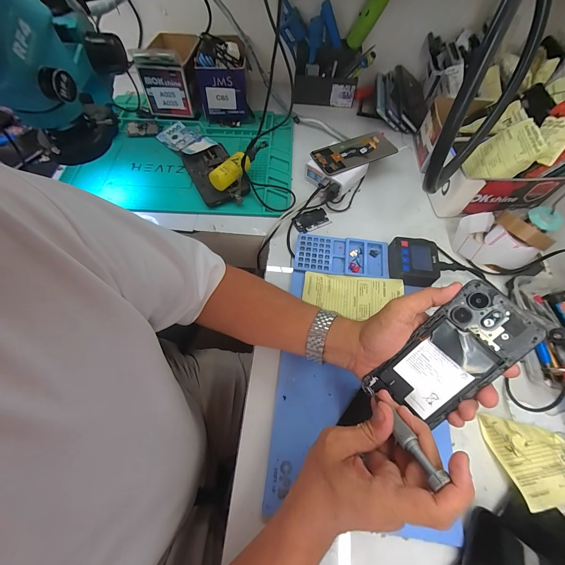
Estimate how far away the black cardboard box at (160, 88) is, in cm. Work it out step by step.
Opposite edges: (153, 48), (176, 118)
Physical size parallel to the image plane ≈ 14.7 cm
Apparent size = √((176 − 153)² + (118 − 48)²) = 74 px
Focal length ≈ 280 px
Distance = focal length × physical size / apparent size = 280 × 14.7 / 74 = 55.6 cm
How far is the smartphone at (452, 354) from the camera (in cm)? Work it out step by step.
Opposite edges: (398, 404), (511, 301)
Physical size parallel to the image plane ≈ 15.3 cm
Apparent size = √((511 − 398)² + (404 − 301)²) = 153 px
Distance = focal length × physical size / apparent size = 280 × 15.3 / 153 = 28.0 cm
